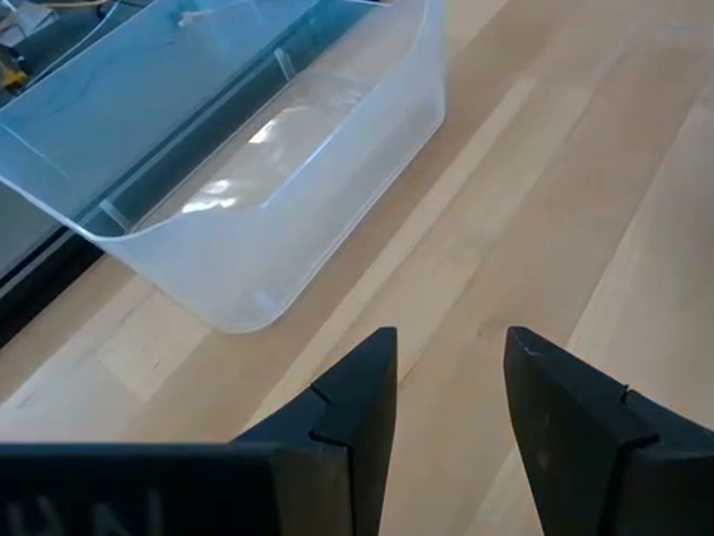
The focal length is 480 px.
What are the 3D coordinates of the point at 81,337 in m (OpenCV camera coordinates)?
(-0.137, 0.035, 0.255)

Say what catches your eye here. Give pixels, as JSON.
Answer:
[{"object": "clear bin", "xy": [225, 164]}]

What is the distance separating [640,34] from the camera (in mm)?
278

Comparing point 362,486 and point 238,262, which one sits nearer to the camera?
point 362,486

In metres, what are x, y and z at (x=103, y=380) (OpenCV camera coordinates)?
(-0.117, 0.052, 0.236)

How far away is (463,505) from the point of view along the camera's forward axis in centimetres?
16.1

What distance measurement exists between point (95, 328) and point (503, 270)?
204 mm

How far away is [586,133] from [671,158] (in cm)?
4.3

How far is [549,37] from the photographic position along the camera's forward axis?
299 millimetres

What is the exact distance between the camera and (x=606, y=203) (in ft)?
0.705

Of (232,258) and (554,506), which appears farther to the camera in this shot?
(232,258)

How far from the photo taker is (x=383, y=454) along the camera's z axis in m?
0.088

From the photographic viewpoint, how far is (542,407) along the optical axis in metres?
0.077

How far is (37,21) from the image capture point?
2.713 metres

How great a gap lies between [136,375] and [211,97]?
17.5cm

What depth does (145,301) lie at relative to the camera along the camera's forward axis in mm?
257

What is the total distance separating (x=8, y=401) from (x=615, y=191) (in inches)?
11.99

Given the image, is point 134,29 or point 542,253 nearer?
point 542,253
